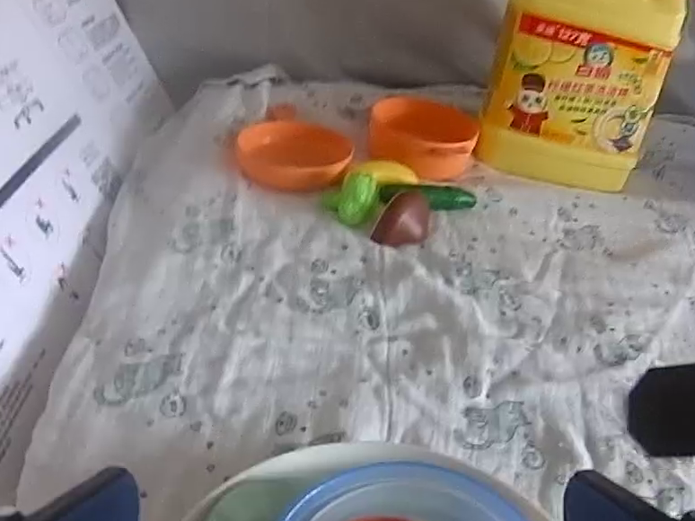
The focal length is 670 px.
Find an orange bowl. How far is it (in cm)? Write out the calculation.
Pixel: (278, 154)
Edge pixels: (236, 154), (353, 154)
Apparent size = 353 - 236 = 117 px
True size ≈ 9.4 cm
Depth = focal length * true size / apparent size = 670 * 9.4 / 117 = 53.8 cm
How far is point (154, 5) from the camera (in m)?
0.652
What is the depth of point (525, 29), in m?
0.492
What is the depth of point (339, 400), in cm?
35.3
